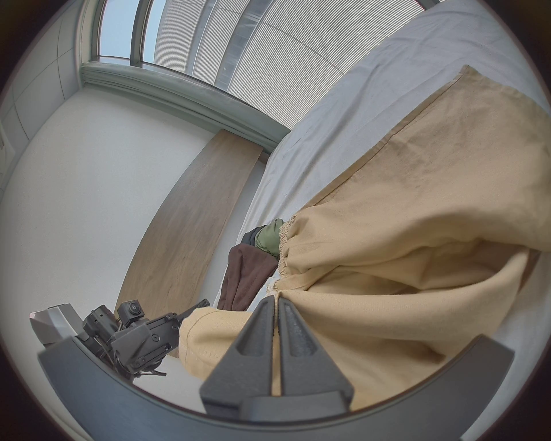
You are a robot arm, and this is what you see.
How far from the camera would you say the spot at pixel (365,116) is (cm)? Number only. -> 26
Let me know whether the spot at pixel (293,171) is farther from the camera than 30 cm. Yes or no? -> yes
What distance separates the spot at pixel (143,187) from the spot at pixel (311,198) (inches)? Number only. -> 40
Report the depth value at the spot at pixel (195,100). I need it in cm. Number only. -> 81
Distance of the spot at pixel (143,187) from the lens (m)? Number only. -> 0.73
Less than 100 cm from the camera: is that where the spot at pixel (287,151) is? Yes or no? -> yes
